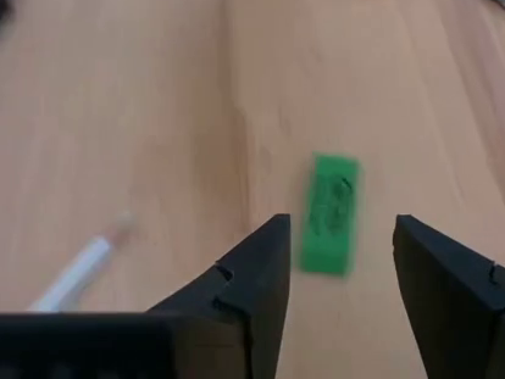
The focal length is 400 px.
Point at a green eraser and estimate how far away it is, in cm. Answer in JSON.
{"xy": [331, 215], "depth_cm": 15.6}
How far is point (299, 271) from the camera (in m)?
0.152
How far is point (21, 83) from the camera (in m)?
0.177
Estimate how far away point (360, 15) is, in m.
0.213
